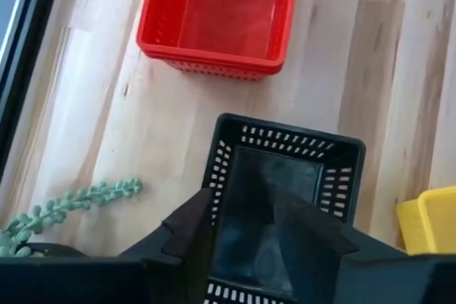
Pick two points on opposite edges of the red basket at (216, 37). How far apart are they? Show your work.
Actual span ≈ 11.3 cm
Opposite edges: (137, 39), (288, 39)
Span in the image = 288 − 137 = 151 px
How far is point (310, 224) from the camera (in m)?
0.07
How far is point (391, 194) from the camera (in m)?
0.25
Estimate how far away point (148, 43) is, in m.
0.22
